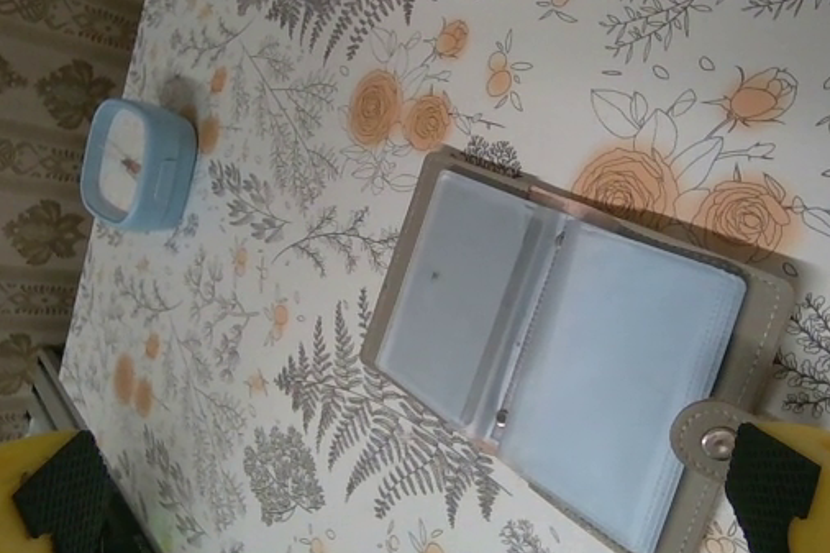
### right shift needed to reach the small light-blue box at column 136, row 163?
No

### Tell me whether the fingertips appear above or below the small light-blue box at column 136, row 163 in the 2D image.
Below

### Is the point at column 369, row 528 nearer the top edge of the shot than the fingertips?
No

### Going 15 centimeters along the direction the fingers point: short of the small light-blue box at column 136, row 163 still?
Yes

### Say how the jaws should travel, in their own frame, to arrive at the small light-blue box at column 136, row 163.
Left: 19.3 centimeters; down: 8.7 centimeters; forward: 35.6 centimeters

